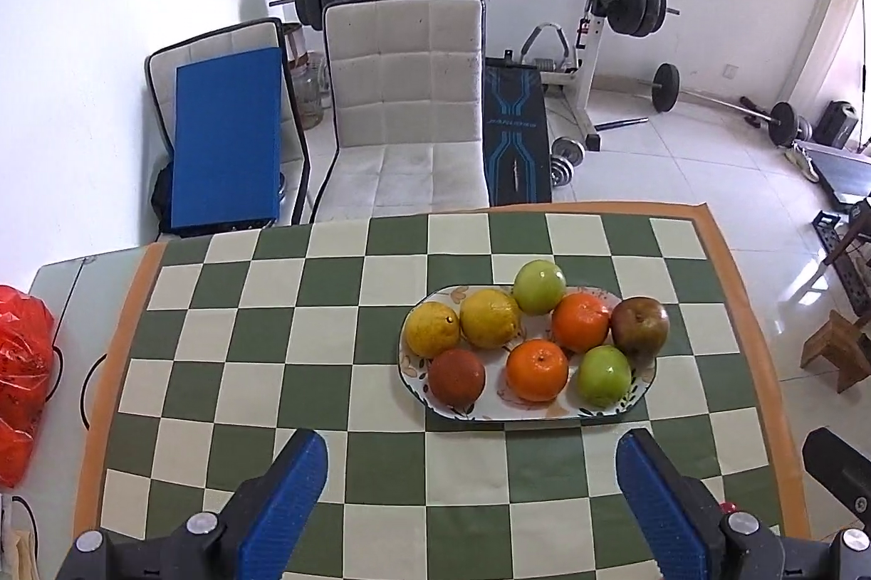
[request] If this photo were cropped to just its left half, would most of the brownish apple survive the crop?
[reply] No
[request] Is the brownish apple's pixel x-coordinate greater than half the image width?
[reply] Yes
